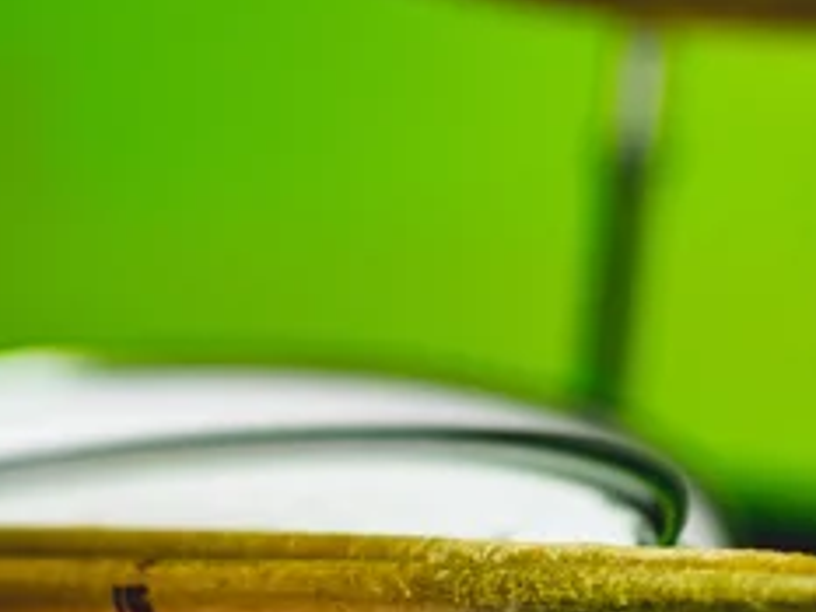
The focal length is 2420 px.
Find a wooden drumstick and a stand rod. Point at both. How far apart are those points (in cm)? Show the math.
Wooden drumstick: pixel (232, 589), depth ≈ 63.0 cm
Stand rod: pixel (625, 215), depth ≈ 115.9 cm
Difference in the image plane ≈ 16.6 cm
Depth difference = 115.9 − 63.0 = 52.9 cm
Straight-line distance = √(difference in the image plane² + depth difference²) = √(16.6² + 52.9²) = 55.4 cm
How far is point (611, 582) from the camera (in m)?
0.60
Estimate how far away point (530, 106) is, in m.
1.41
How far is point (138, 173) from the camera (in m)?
1.46
